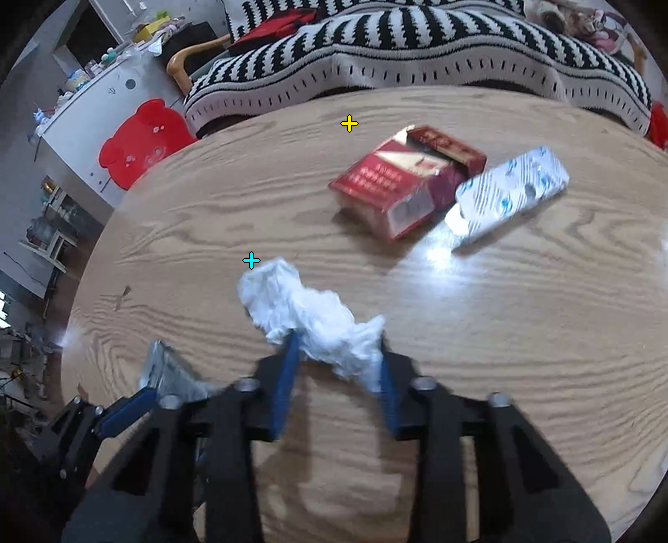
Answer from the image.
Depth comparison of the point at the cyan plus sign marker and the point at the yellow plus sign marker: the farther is the point at the yellow plus sign marker.
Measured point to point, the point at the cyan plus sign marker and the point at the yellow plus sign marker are 0.17 m apart.
